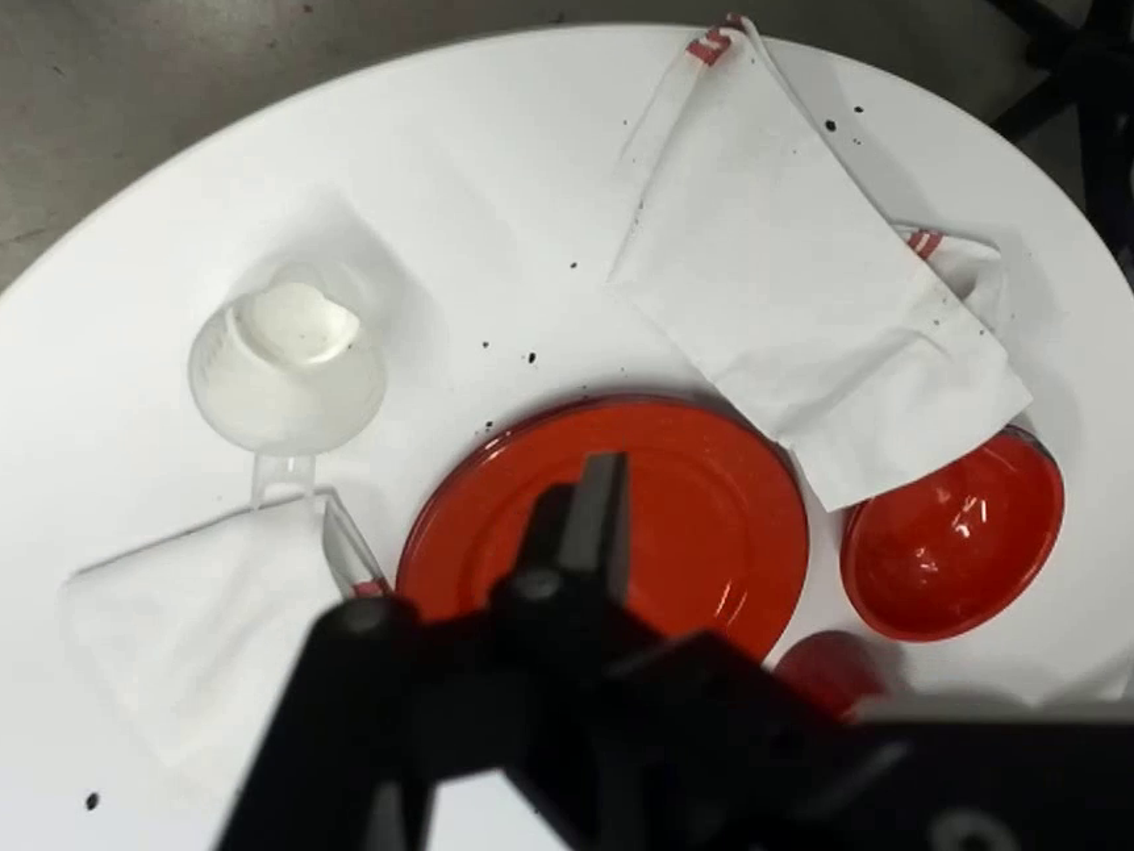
<question>The small white towel seen at <767, 270> width? [inches]</question>
<answer>5.3</answer>
<question>How long is the small white towel seen at <767, 270> at its longest point? [inches]</question>
<answer>10.2</answer>
